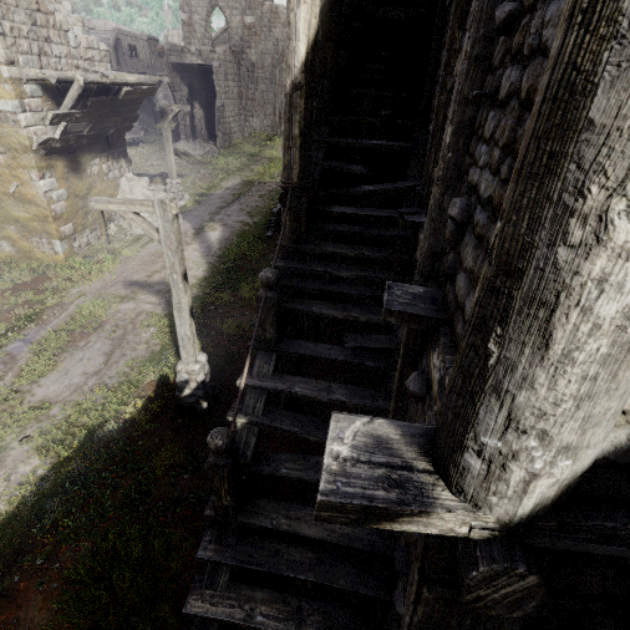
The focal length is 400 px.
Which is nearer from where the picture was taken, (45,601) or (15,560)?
(45,601)

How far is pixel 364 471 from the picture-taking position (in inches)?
67.8

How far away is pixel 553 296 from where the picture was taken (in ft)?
3.71

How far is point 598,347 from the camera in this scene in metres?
1.13

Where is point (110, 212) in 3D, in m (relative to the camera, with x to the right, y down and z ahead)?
(-9.01, -4.57, 18.09)

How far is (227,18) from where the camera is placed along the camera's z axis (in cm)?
3099

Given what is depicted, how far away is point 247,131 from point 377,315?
33773mm

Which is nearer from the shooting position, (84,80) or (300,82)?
(300,82)

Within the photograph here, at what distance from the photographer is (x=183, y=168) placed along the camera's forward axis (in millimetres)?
26827

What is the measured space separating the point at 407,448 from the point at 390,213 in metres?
5.47

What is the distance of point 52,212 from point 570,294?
1733 cm

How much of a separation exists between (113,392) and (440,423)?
9.69 meters

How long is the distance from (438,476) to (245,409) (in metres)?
4.37

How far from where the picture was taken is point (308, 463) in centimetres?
545

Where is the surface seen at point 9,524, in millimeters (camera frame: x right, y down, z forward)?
(-5146, 3542, 7127)

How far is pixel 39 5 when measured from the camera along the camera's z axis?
1342 cm

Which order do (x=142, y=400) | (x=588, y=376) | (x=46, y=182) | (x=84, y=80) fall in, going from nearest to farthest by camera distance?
(x=588, y=376), (x=142, y=400), (x=84, y=80), (x=46, y=182)

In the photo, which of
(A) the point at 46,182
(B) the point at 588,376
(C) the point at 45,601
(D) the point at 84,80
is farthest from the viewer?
(A) the point at 46,182

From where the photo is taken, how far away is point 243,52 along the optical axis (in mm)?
31990

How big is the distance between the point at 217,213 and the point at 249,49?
20.1 meters

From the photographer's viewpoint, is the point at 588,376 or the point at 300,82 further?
the point at 300,82

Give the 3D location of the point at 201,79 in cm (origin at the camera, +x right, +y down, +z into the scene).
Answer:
(-928, -1944, 3292)

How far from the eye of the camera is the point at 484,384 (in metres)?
1.37
